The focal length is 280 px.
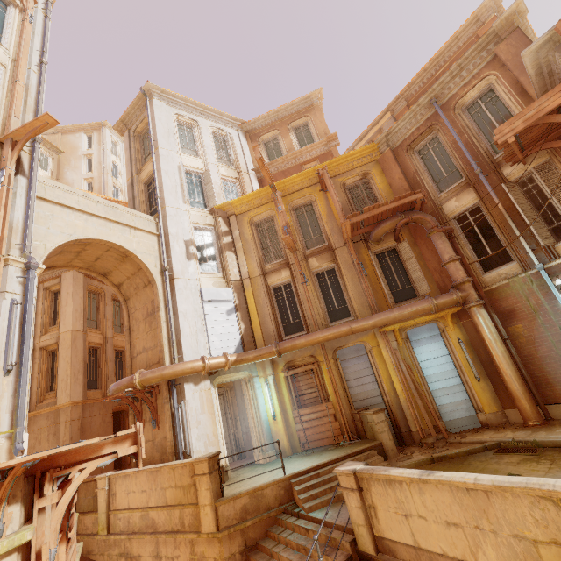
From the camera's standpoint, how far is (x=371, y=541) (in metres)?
5.66

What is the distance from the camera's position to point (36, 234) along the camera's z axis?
9008mm

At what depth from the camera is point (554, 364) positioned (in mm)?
8898

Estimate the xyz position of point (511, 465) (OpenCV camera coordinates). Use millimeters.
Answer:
(5857, 4679, 7113)

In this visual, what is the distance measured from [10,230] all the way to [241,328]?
27.8 feet

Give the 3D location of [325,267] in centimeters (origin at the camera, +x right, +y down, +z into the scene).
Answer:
(218, -61, 1355)

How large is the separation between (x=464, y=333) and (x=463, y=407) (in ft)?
8.90

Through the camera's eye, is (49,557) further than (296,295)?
No

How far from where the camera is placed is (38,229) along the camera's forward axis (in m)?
9.11

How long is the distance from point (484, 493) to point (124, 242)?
42.0 feet

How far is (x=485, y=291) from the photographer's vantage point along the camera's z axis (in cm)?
1043

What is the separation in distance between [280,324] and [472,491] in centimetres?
957

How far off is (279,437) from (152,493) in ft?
15.6

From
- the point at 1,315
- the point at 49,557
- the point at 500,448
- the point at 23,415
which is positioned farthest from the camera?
the point at 500,448

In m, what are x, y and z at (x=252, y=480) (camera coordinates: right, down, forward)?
(-0.93, 6.55, 9.18)

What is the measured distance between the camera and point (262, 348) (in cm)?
1183

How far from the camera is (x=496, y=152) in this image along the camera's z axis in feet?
35.0

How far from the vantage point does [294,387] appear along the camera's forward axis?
12391 millimetres

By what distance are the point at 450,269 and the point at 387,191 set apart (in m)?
4.95

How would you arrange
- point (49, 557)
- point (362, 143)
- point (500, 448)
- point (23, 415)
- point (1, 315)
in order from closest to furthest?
1. point (49, 557)
2. point (23, 415)
3. point (1, 315)
4. point (500, 448)
5. point (362, 143)

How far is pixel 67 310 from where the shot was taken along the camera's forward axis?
653 inches

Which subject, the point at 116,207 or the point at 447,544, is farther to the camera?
the point at 116,207
